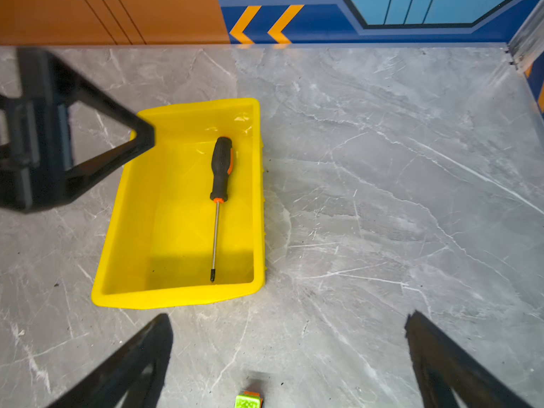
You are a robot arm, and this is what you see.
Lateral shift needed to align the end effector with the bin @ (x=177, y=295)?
11.5 cm left, approximately.
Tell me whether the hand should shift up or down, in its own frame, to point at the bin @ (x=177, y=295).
For pointing at the bin @ (x=177, y=295), the required vertical shift in the gripper's own frame is down.
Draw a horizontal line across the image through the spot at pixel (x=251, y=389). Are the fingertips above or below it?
The fingertips appear above the spot at pixel (x=251, y=389) in the image.
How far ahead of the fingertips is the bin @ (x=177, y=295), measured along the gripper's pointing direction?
10.7 cm.
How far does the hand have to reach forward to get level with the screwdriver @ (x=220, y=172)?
Estimated 25.9 cm.
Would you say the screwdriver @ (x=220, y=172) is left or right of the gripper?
Hmm, left.
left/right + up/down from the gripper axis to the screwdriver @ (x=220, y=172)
Move the gripper 10.5 cm left and 4.1 cm down.
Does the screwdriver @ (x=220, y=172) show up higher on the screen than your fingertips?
Yes.
